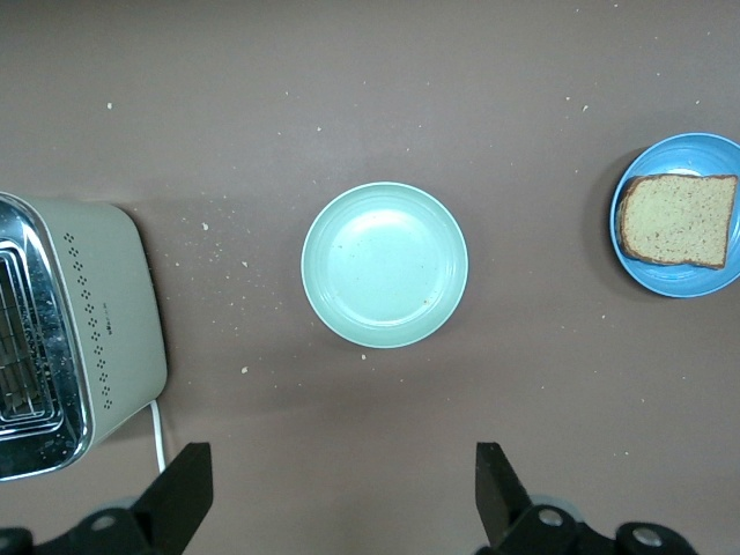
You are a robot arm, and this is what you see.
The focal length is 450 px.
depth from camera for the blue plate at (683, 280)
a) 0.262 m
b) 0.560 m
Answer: b
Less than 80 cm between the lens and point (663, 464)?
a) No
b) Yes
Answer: b
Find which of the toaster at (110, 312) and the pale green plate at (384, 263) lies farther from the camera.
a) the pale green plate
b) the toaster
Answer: a
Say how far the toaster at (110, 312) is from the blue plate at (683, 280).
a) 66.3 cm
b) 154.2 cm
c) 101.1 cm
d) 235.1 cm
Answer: a
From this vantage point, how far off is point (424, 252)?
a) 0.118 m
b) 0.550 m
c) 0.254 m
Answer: b
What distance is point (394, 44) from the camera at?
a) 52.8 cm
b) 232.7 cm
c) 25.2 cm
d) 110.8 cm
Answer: a
